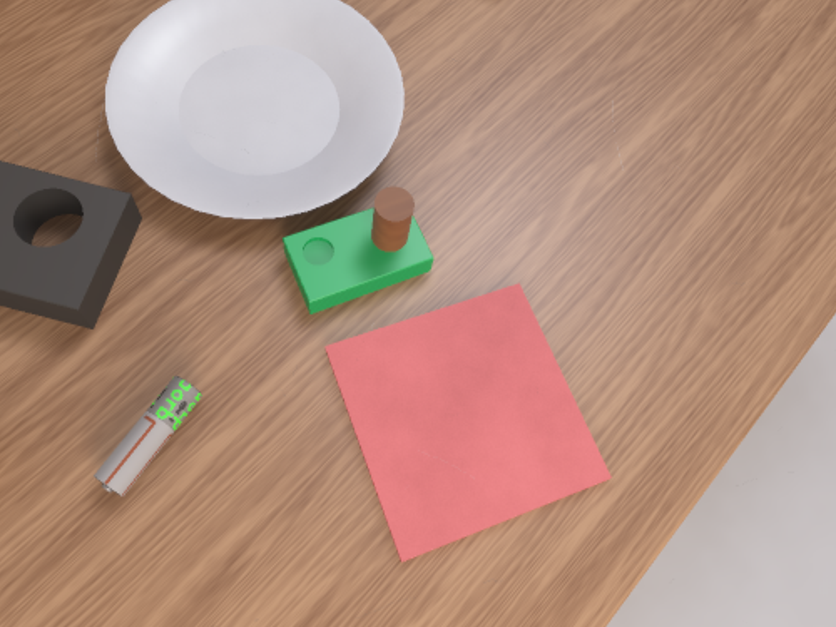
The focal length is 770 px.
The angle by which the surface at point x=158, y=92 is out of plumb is 63 degrees.
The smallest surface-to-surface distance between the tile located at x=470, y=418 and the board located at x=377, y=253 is 0.7 inches.
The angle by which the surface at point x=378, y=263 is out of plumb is 90 degrees.
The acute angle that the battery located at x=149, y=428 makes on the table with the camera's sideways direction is 58 degrees.
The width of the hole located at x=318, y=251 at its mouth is 0.6 inches.
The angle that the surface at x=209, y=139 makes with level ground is 0 degrees.
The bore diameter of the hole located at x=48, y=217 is 1.1 inches.
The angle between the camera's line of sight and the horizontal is 67 degrees.
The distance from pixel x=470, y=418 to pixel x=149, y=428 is 5.2 inches.
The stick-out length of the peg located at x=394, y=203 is 1.1 inches.
